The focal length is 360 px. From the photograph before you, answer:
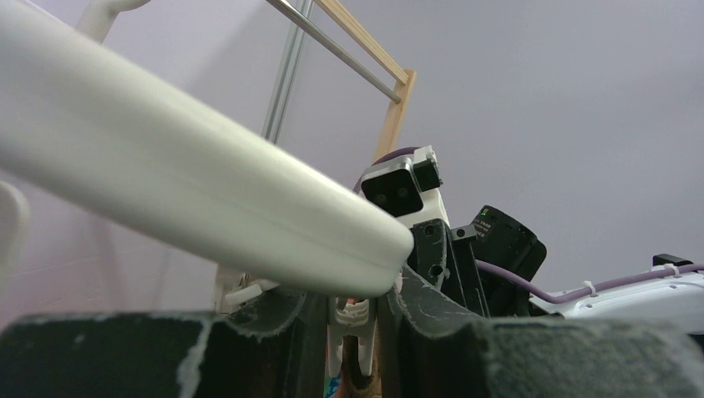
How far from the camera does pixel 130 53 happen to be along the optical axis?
1.466 ft

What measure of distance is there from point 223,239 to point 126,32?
0.482m

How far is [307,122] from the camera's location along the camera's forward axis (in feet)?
2.643

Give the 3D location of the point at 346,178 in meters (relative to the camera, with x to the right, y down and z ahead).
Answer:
(-0.011, -0.046, 0.794)

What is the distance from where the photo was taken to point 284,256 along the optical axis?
8.0 cm

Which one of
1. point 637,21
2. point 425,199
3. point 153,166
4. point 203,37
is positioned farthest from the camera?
point 637,21

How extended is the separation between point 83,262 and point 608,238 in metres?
0.878

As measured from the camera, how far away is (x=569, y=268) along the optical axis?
0.708m

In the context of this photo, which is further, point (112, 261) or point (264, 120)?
point (264, 120)

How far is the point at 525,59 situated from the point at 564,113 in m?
0.133

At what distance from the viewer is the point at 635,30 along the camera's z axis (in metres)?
0.670

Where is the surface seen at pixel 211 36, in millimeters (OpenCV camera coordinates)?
(-221, -257, 571)

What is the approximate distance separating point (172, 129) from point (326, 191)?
0.034 m

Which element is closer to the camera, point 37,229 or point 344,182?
point 37,229

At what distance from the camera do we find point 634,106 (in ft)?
2.212

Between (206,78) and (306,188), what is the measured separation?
59.2 cm

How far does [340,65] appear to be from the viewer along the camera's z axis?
787 mm

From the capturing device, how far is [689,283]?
346 mm

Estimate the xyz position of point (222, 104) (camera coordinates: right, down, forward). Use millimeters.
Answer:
(-232, -169, 649)

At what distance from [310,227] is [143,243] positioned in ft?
1.894

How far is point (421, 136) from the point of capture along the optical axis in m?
0.761

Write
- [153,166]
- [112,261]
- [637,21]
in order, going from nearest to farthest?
[153,166] → [112,261] → [637,21]

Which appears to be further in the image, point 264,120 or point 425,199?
point 264,120
